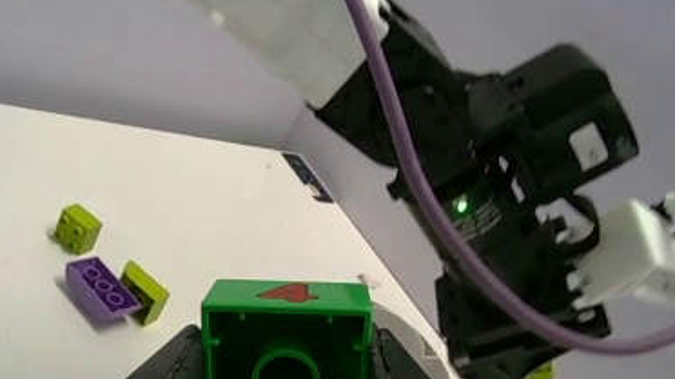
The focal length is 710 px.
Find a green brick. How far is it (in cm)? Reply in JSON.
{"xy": [77, 229], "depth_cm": 62.3}
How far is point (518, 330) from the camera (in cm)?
43.0
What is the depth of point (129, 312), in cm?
60.4
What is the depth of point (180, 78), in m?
0.896
